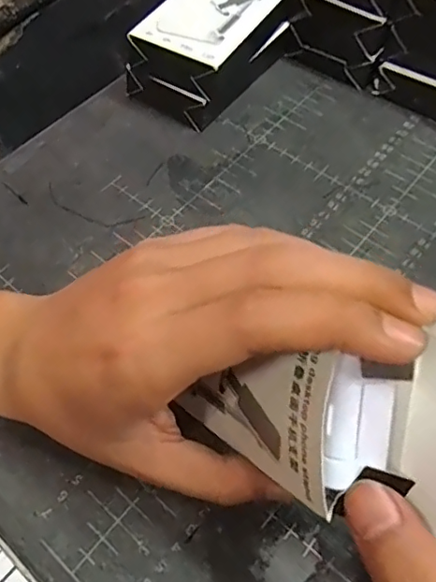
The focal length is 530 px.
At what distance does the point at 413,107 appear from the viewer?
415 mm

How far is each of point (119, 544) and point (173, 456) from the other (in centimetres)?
6.8

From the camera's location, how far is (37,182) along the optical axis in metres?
0.34

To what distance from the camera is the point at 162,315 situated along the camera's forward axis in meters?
0.17

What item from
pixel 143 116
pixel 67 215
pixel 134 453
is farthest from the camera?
pixel 143 116

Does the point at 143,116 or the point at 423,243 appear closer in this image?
the point at 423,243

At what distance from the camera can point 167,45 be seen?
1.143 ft

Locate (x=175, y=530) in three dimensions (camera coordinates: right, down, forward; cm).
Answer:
(-2.1, 11.0, 24.7)

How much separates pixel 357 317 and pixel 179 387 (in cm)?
5.8

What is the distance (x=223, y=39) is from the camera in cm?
35.6

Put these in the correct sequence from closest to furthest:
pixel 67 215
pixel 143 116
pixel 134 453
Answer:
1. pixel 134 453
2. pixel 67 215
3. pixel 143 116

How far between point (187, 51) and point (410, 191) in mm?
172

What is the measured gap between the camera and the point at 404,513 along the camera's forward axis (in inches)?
6.73

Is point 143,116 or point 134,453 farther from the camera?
point 143,116

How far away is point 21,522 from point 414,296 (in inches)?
7.68

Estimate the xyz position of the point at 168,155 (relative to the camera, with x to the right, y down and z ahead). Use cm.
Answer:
(-3.7, -9.5, 37.2)

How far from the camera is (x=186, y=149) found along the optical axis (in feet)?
1.24

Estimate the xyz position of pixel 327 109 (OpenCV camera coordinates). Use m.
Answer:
(0.076, -0.135, 0.412)

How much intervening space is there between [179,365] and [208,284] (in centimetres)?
2.7

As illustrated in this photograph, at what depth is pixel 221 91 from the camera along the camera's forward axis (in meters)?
0.38

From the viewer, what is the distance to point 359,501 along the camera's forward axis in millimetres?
173

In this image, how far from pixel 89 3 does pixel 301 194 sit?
526 mm

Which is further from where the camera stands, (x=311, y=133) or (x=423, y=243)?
(x=311, y=133)
